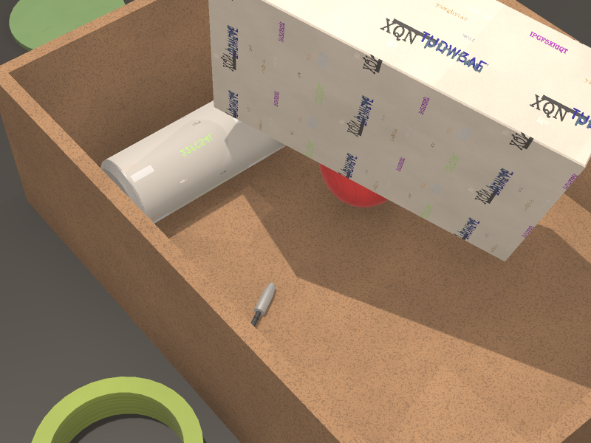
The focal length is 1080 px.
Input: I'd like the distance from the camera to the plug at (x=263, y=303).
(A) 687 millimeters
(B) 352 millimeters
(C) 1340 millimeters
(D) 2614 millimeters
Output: A
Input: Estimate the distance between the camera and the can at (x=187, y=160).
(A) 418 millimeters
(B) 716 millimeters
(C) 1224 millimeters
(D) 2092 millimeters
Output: B
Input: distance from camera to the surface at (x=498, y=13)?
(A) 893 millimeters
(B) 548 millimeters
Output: B
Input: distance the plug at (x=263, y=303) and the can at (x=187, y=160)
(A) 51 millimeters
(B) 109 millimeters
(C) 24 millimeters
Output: B
